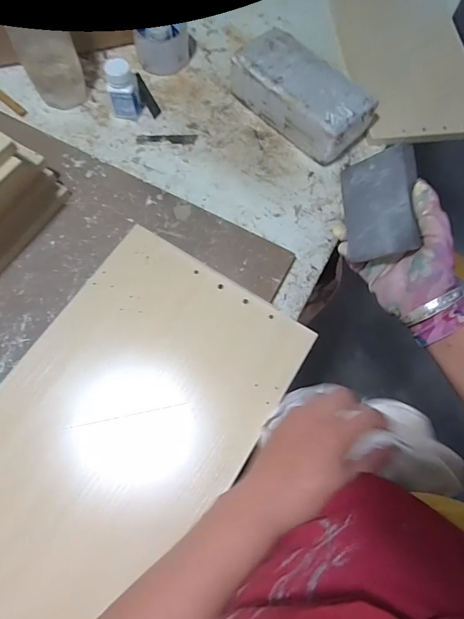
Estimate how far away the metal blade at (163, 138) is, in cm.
56.7
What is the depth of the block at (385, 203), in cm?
37.7
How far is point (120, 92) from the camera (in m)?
0.53
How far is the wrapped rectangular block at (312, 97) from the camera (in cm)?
55.7
